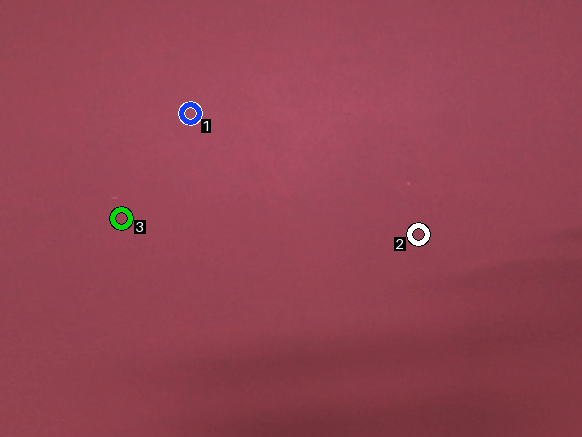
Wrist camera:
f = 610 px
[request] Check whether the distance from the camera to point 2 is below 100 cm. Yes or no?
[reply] Yes
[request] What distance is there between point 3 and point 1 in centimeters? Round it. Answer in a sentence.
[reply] Between point 3 and point 1, the distance is 12 cm.
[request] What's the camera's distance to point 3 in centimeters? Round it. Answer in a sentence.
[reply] The scene depth at point 3 is 58 cm.
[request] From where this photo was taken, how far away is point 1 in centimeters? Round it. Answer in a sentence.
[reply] Along the camera's viewing axis, point 1 is 57 cm out.
